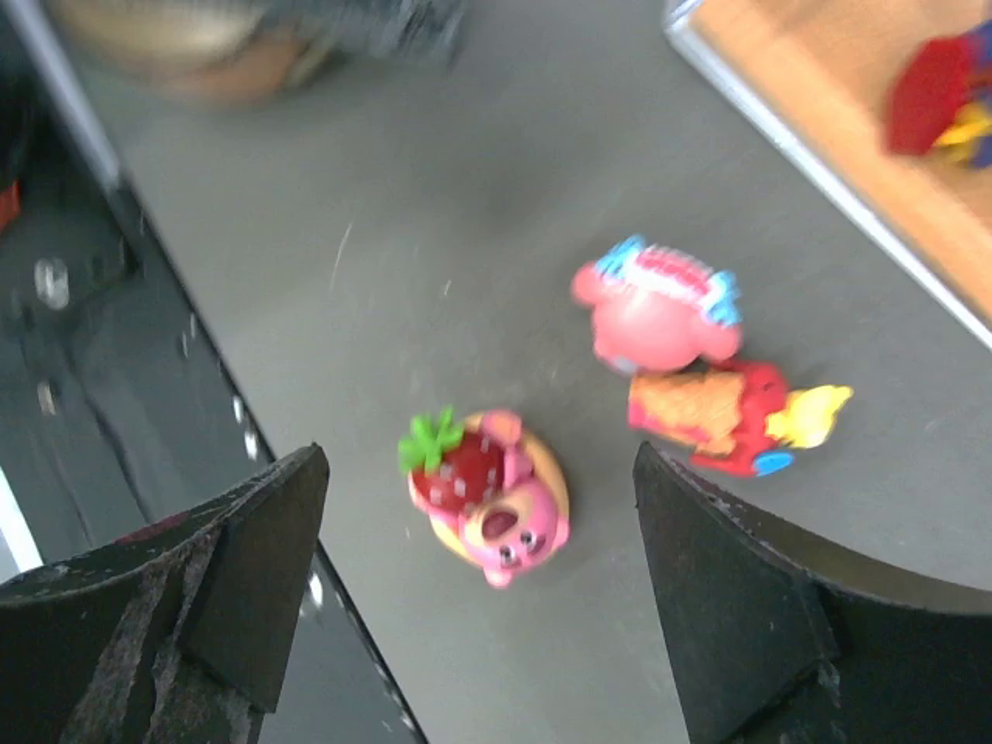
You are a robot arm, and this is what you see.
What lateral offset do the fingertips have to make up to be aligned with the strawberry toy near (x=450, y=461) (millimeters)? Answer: 11 mm to the left
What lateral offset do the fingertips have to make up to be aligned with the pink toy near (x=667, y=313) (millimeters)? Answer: 58 mm to the right
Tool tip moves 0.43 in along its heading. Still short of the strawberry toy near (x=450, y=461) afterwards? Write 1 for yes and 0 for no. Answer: 1
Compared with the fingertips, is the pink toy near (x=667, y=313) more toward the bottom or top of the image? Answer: top
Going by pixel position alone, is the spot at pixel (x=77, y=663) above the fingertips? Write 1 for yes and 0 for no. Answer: 0
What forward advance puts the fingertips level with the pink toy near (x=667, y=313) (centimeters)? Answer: around 5.8 cm
